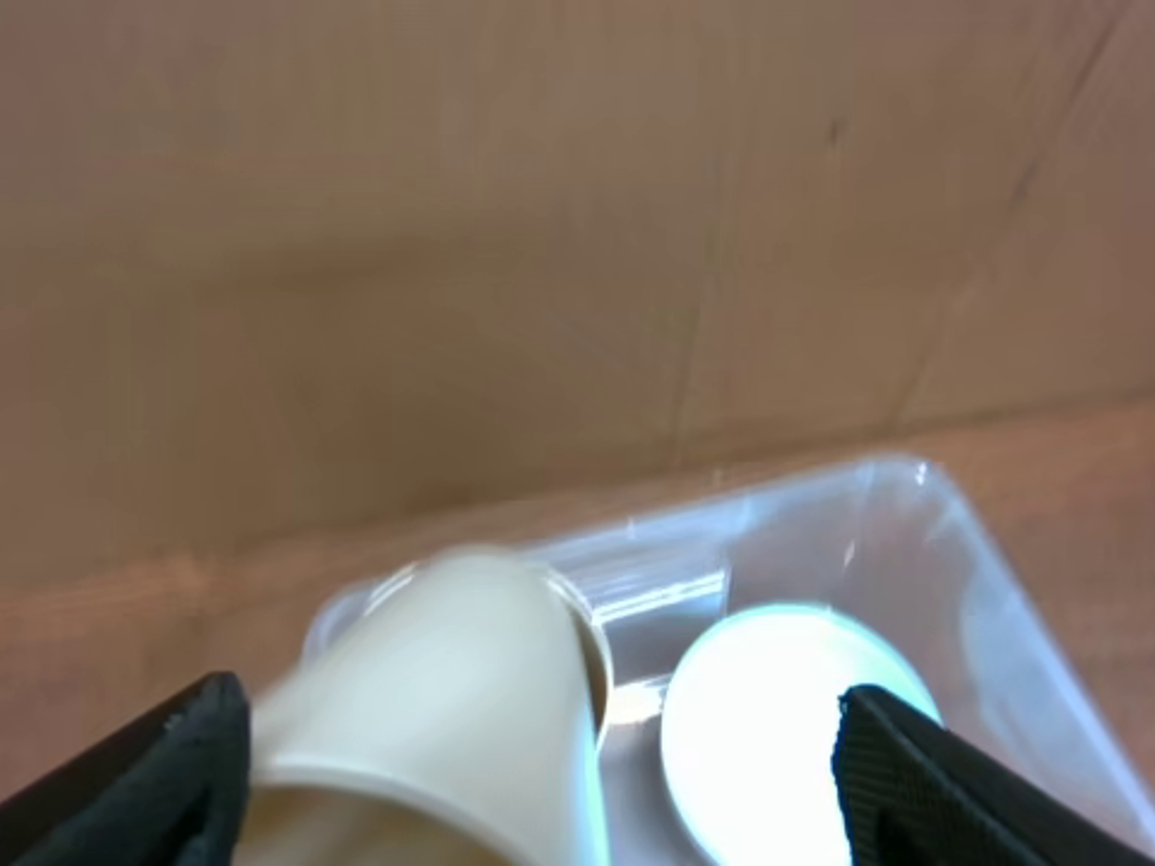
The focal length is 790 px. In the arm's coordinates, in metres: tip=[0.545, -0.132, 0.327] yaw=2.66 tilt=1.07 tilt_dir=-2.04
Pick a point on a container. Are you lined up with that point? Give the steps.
Container: pixel (860, 537)
Going straight down, the gripper lands: below the picture
Gap right in the picture ≈ 0.129 m
Gap up in the picture ≈ 0.131 m
Picture right, in the arm's axes = (cos(yaw), sin(yaw)) = (cos(2.66), sin(2.66)) = (-0.886, 0.463)
Picture up, in the arm's axes = (-sin(yaw), cos(yaw)) = (-0.463, -0.886)
Move = gap right × picture right + gap up × picture up = 0.129 × (-0.886, 0.463) + 0.131 × (-0.463, -0.886) = (-0.175, -0.056) m
New position = tip + move = (0.545, -0.132) + (-0.175, -0.056) = (0.370, -0.188) m
Distance to move = √((-0.175)² + (-0.056)²) = 0.184 m
Lined up (within 0.02 m)? 0.184 ≥ 0.02, so no
